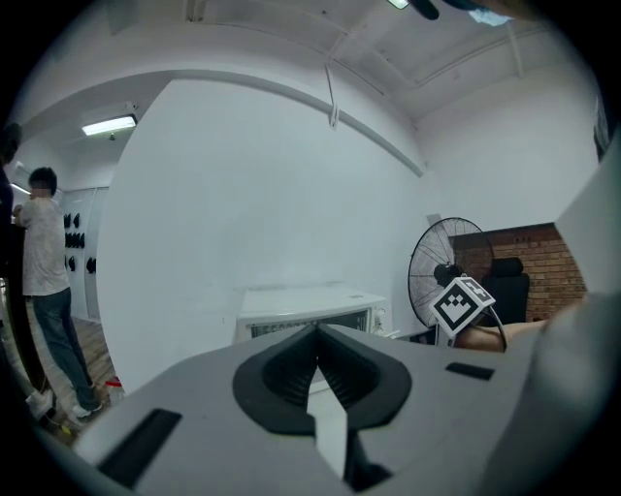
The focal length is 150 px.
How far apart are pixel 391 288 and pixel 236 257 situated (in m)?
0.929

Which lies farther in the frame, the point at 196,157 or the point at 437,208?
the point at 437,208

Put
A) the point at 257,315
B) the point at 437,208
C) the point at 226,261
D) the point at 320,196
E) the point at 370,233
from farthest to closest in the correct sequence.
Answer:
1. the point at 437,208
2. the point at 370,233
3. the point at 320,196
4. the point at 226,261
5. the point at 257,315

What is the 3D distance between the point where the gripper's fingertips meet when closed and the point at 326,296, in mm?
361

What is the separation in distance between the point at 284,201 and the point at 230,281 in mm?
378

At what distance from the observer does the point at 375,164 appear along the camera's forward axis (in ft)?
3.047

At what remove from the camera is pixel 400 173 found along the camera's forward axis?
3.610 feet

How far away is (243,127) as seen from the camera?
51.3 centimetres

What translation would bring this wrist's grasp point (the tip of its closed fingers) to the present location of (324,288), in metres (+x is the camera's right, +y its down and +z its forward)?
(0.043, 0.112, 0.497)

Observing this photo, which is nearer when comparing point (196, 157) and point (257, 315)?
point (257, 315)

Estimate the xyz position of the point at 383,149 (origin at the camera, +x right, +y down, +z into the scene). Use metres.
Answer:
(0.597, -0.839, 1.019)

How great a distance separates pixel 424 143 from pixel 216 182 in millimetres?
2275

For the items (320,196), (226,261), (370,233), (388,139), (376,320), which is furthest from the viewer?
(388,139)

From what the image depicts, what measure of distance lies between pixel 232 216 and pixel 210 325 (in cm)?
40.7

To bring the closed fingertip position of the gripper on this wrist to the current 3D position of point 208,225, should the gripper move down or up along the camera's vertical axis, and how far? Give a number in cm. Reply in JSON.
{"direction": "up", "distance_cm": 13.8}

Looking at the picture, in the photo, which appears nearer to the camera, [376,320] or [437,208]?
[376,320]

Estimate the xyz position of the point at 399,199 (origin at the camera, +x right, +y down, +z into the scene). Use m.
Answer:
(0.688, -0.400, 1.032)

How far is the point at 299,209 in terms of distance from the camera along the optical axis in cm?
62.1

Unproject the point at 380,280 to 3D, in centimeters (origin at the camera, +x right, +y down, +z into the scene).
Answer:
(42.1, 19.3, 84.6)

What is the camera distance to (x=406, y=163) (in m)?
1.183

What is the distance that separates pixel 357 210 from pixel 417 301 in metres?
0.681

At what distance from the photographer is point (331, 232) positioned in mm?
691

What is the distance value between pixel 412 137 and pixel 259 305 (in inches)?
89.33

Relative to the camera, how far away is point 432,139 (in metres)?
1.272

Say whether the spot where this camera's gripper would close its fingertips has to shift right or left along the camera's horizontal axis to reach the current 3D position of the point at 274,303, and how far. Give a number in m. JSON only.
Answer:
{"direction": "left", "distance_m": 0.110}

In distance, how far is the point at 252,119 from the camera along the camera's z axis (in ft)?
1.752

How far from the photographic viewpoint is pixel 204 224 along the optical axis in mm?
443
